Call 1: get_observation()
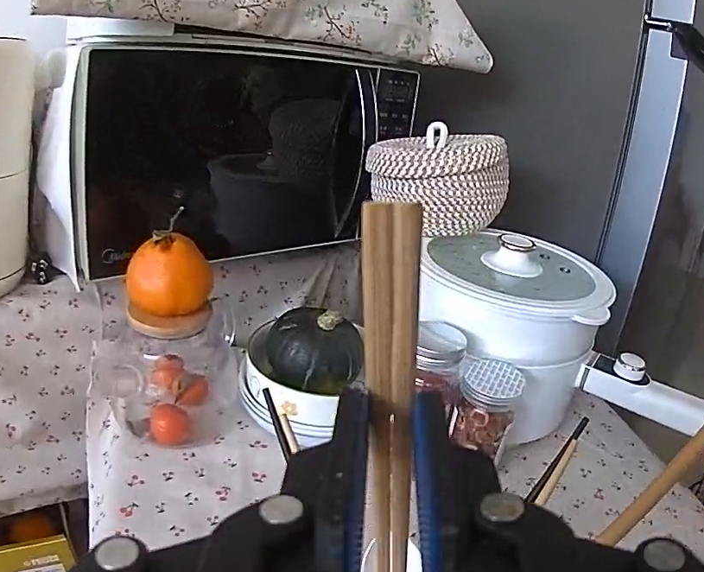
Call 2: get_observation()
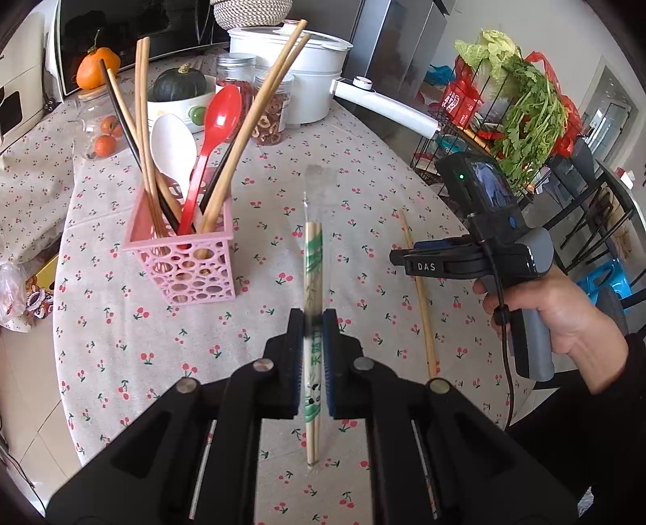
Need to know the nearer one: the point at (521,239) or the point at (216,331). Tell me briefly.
Looks like the point at (521,239).
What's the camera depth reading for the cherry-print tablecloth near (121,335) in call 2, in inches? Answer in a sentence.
The depth is 6.9 inches.
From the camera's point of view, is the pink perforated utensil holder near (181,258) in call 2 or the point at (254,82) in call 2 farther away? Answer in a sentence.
The point at (254,82) in call 2 is deeper.
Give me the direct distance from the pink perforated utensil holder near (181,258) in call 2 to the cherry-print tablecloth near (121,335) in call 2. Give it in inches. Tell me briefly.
Best guess: 4.6 inches.
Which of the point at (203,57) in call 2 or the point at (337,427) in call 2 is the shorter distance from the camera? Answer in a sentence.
The point at (337,427) in call 2 is the nearer one.
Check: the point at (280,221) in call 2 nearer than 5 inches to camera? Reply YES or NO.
NO
